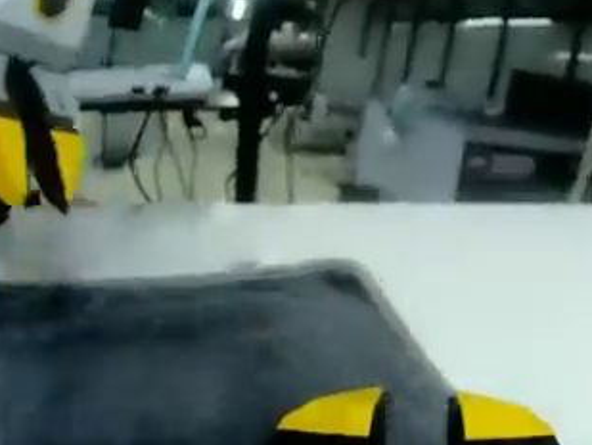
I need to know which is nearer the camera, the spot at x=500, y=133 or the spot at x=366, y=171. The spot at x=500, y=133.
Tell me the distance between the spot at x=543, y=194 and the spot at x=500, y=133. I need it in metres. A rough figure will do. 0.6 meters.
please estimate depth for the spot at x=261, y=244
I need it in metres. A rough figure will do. 0.4 meters.
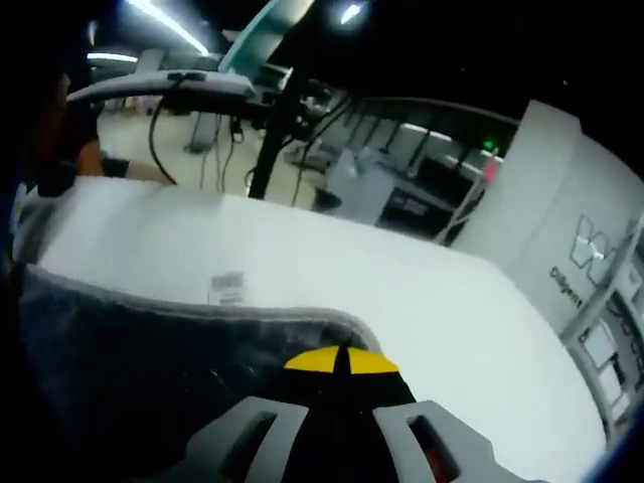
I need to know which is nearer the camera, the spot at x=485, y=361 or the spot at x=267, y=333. The spot at x=267, y=333.
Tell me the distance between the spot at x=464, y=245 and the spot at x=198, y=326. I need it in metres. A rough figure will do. 2.6 meters.
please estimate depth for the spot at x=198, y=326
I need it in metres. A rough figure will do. 0.1 meters.
